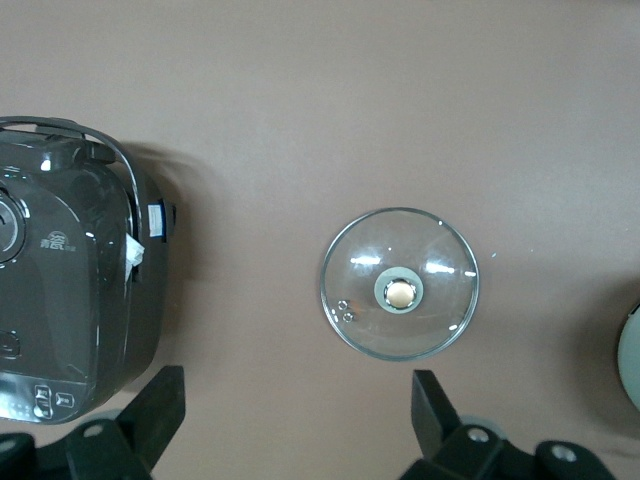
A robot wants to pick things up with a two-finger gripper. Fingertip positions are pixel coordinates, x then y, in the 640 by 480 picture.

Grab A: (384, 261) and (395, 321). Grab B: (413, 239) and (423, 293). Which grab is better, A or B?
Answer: A

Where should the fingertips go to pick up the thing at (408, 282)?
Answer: [[379, 268], [415, 314]]

